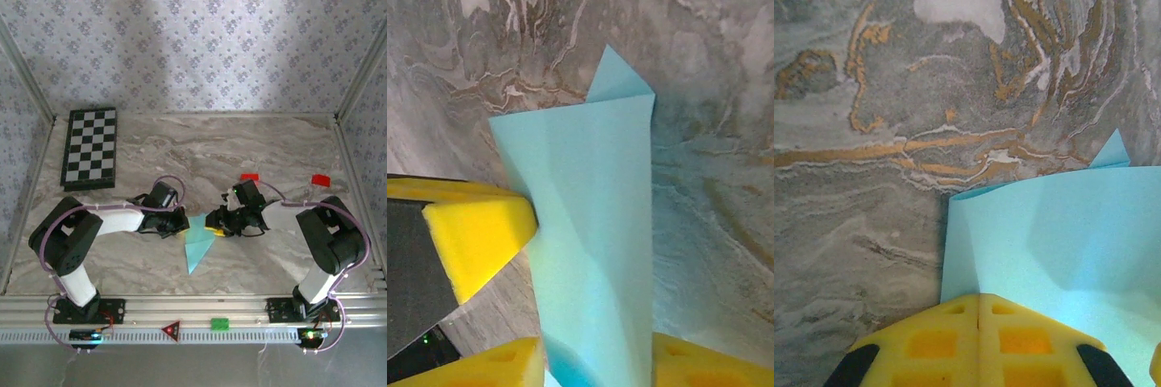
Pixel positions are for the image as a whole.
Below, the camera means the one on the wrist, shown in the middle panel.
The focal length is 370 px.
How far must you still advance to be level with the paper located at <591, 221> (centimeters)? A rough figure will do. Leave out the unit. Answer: 3
